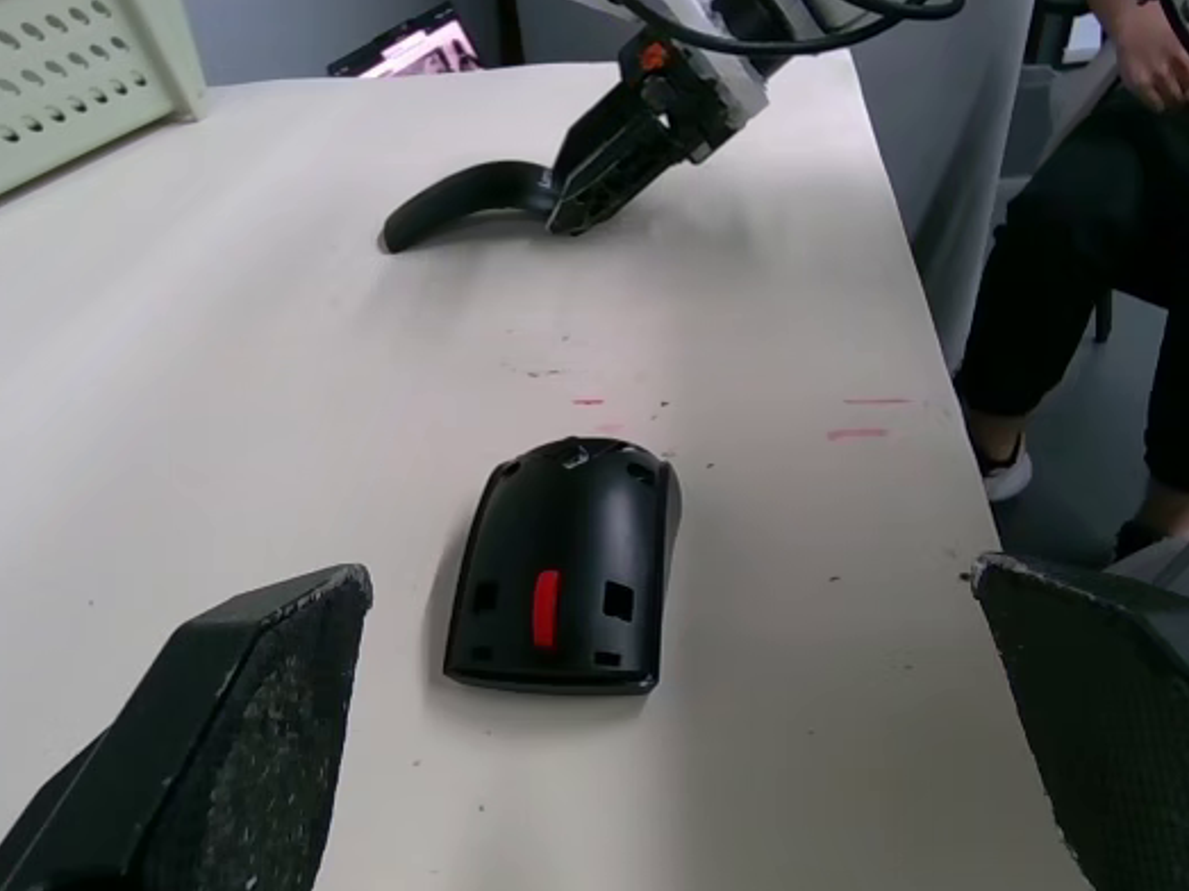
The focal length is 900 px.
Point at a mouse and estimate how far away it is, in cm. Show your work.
Location: (576, 523)
Endpoints: (465, 552), (666, 578)
Apparent size = √((666 − 465)² + (578 − 552)²) = 203 px
True size ≈ 5.6 cm
Distance from the camera = focal length × true size ÷ apparent size = 900 × 5.6 ÷ 203 = 24.8 cm
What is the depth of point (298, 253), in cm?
48.3
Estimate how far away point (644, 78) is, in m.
0.398
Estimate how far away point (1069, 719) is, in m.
0.085
